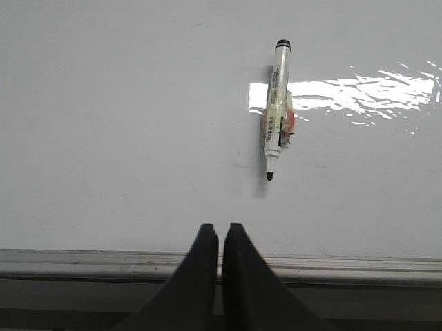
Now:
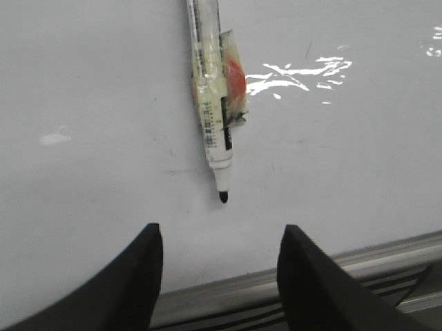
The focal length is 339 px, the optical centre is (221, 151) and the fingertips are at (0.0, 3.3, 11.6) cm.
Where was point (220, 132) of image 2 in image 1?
[277, 133]
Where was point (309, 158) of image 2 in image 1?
[328, 179]
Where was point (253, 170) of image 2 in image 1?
[289, 178]
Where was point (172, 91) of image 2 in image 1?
[249, 120]
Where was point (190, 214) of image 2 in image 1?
[241, 196]
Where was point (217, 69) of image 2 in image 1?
[282, 101]
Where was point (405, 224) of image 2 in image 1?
[394, 243]
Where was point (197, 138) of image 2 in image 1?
[258, 148]
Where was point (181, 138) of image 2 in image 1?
[248, 147]
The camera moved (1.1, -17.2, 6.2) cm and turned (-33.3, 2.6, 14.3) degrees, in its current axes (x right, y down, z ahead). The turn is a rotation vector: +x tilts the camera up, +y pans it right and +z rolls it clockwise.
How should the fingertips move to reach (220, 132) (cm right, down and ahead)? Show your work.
In image 1: (277, 133)
Lens distortion: small
Corrected for the turn = (277, 133) rotated by (33.3, -2.6, -14.3) degrees = (236, -111)
Disparity in y = -111 - 132 = -243 px
Pixels from centre = -111 - 151 = -262 px
Depth = (focal length * move down - pixels from centre * move ahead) / disparity = (339 * (-17.2) - (-262) * 6.2) / (-243) = (-5830.8 - (-1624.4)) / (-243) = -4206.4 / (-243) = 17.3 cm
Right of the camera = (x - centre x) * depth / focal length = (220 - 221) * 17.3 / 339 = -0.1 cm
Down from the camera = (y - centre y) * depth / focal length = (132 - 151) * 17.3 / 339 = -1.0 cm
Offset = (right, down, depth) - fingertips = (-0.1, -1.0, 17.3) - (0.0, 3.3, 11.6) = (-0.1, -4.3, 5.7) cm
Would the fingertips close on that exact spot? no
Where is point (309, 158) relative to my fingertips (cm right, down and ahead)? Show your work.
In image 1: (328, 179)
Lens distortion: small
Corrected for the turn = (328, 179) rotated by (33.3, -2.6, -14.3) degrees = (303, -62)
Disparity in y = -62 - 158 = -220 px
Pixels from centre = -62 - 151 = -213 px
Depth = (focal length * move down - pixels from centre * move ahead) / disparity = (339 * (-17.2) - (-213) * 6.2) / (-220) = (-5830.8 - (-1320.6)) / (-220) = -4510.2 / (-220) = 20.5 cm
Right of the camera = (x - centre x) * depth / focal length = (309 - 221) * 20.5 / 339 = 5.3 cm
Down from the camera = (y - centre y) * depth / focal length = (158 - 151) * 20.5 / 339 = 0.4 cm
Offset = (right, down, depth) - fingertips = (5.3, 0.4, 20.5) - (0.0, 3.3, 11.6) = (5.3, -2.9, 8.9) cm
Would the fingertips close on that exact spot? no
